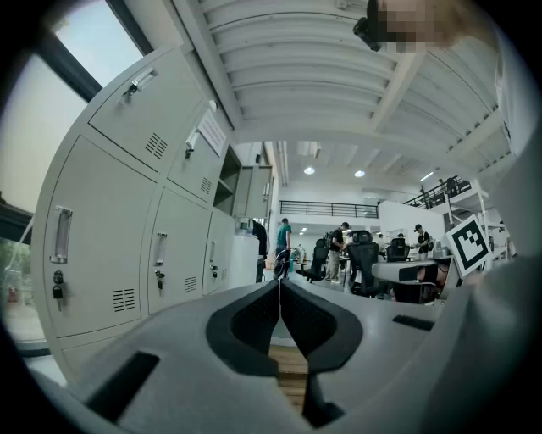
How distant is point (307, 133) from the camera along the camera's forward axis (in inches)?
58.20

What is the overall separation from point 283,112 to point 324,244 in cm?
243.2

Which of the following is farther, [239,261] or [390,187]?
[390,187]

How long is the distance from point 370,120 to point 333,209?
5.457 meters

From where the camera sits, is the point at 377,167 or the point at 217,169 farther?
the point at 377,167

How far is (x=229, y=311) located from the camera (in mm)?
59

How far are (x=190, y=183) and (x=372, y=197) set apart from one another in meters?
8.155

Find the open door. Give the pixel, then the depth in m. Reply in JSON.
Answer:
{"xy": [257, 192], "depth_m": 0.904}

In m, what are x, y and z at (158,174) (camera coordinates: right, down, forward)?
(-0.362, -0.136, 0.311)

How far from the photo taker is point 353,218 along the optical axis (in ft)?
19.892

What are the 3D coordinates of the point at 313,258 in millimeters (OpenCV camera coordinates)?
(795, 815, 2445)

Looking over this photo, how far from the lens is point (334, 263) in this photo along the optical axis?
3.461 meters

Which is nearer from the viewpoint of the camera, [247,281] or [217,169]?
[217,169]

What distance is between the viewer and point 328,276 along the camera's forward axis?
3472mm

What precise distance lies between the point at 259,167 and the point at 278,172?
5.731 meters

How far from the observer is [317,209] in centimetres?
643.8

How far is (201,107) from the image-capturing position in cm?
42.7

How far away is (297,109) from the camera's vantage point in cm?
137.1
